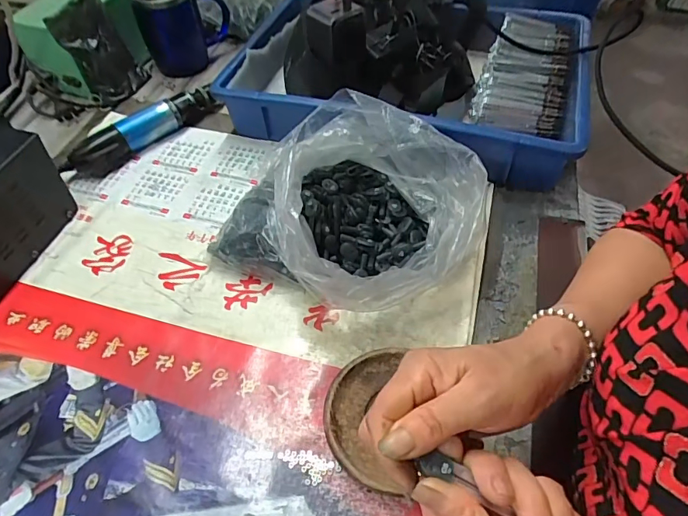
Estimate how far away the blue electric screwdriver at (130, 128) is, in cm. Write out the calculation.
Opposite edges: (59, 172), (209, 85)
Physical size across the line of sight ≈ 22.5 cm
Size in the image = √((209 - 59)² + (172 - 85)²) = 173 px
Focal length ≈ 450 px
Distance from the camera = focal length · physical size / size in the image = 450 · 22.5 / 173 = 58.5 cm
